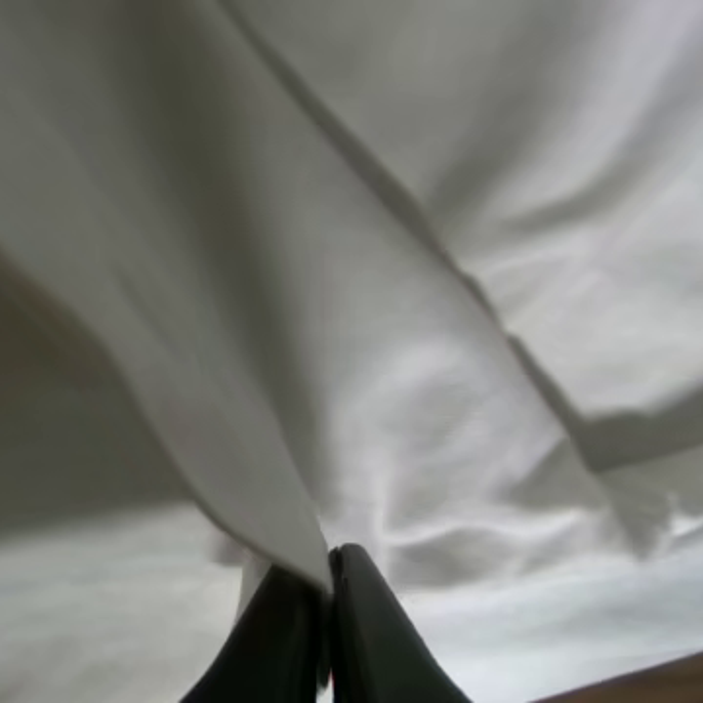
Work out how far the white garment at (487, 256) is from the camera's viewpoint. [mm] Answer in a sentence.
The white garment at (487, 256) appears at a camera distance of 103 mm.
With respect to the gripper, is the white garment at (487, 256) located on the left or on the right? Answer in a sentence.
Relative to the end effector, the white garment at (487, 256) falls on the right.
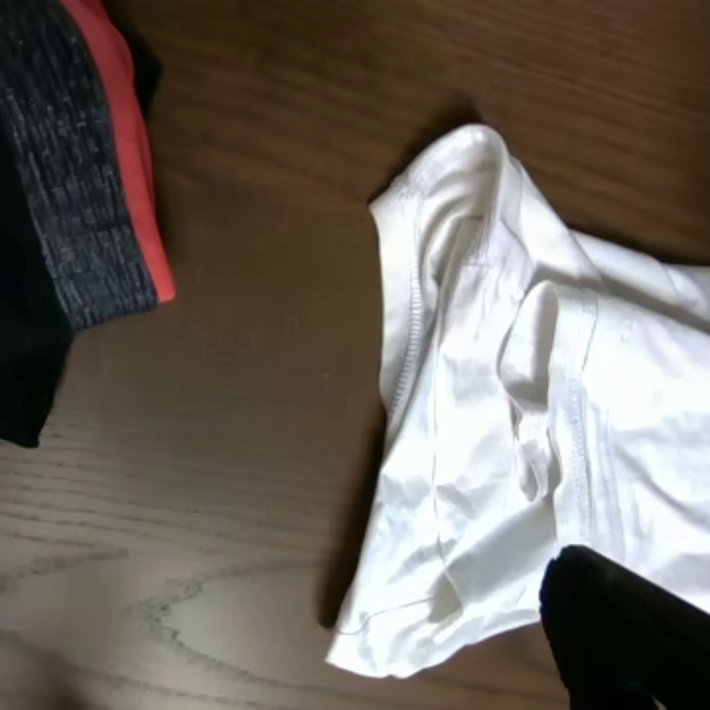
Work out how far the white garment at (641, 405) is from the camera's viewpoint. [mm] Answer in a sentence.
The white garment at (641, 405) appears at a camera distance of 343 mm.
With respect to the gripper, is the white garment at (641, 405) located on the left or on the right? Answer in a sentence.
Relative to the end effector, the white garment at (641, 405) falls on the right.
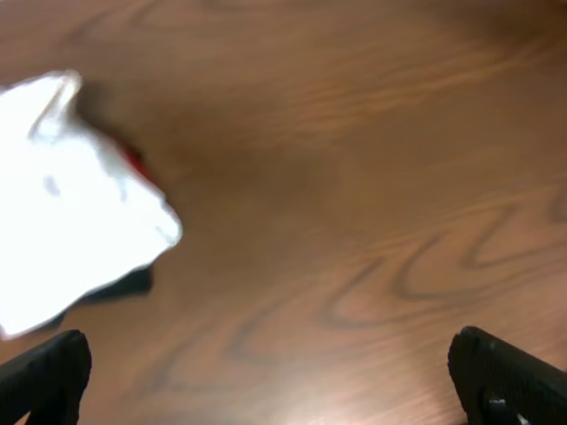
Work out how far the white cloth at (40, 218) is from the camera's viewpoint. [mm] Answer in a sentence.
The white cloth at (40, 218) appears at a camera distance of 329 mm.
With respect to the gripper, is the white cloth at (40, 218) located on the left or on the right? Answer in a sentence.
Relative to the end effector, the white cloth at (40, 218) falls on the left.
